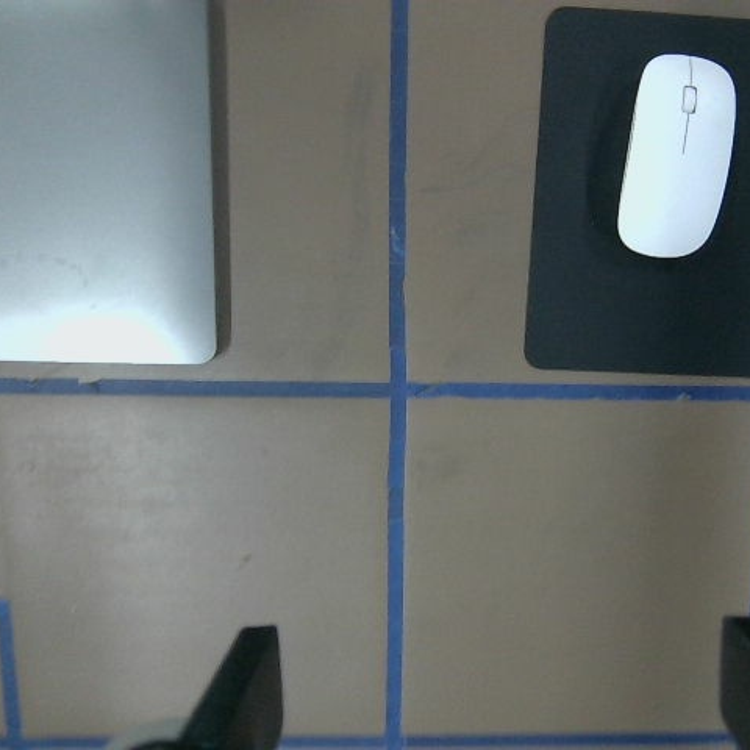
Is the mouse near x=680, y=144 inside 15 centimetres of the manipulator's finger tips?
Answer:
No.
